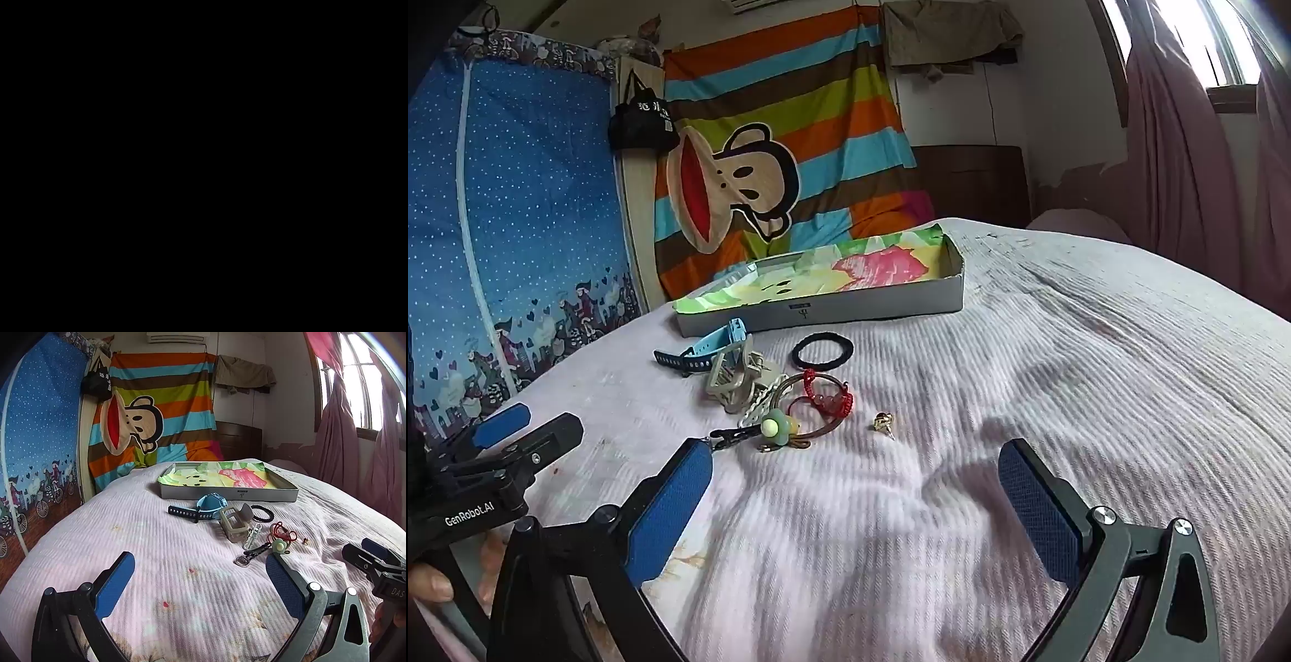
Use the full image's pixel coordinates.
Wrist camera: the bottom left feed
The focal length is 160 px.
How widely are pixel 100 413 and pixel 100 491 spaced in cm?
76.1

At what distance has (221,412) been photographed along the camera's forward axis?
5.278 feet

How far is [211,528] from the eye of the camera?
26.1 cm

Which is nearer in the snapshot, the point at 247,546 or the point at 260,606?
the point at 260,606

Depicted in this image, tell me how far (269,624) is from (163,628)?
0.094m

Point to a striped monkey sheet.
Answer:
[163, 416]

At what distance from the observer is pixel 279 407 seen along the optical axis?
1.364 metres

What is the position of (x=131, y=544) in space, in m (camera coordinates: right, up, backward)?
(-0.083, -0.043, -0.171)

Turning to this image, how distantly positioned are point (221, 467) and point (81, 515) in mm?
470

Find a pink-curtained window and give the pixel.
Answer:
(360, 395)

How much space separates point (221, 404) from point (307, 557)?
1920mm

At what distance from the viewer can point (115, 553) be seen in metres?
0.146

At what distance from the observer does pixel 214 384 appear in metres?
1.446

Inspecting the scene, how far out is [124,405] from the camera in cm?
116.3

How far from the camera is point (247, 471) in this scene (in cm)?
53.7

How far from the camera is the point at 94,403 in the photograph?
0.954 meters

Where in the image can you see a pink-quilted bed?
(177,560)

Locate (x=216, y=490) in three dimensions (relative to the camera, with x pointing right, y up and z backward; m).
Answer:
(0.034, 0.040, -0.332)

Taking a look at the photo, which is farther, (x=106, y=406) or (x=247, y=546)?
(x=106, y=406)

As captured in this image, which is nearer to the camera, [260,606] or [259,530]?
[260,606]
